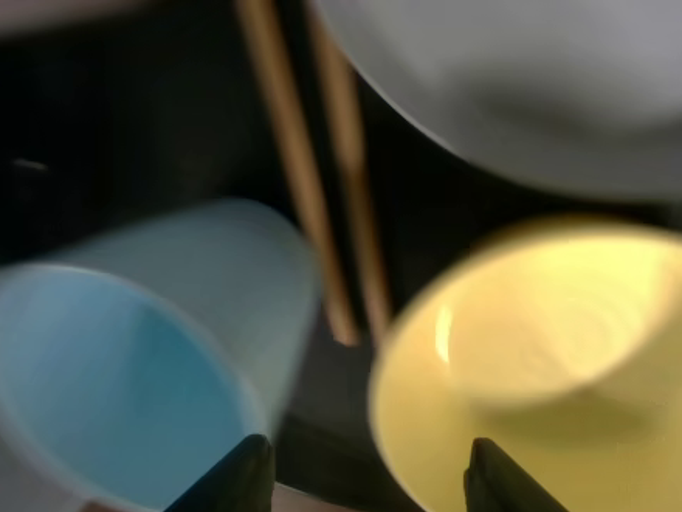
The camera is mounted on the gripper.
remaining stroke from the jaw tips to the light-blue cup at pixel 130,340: 6.7 cm
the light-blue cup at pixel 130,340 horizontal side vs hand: left
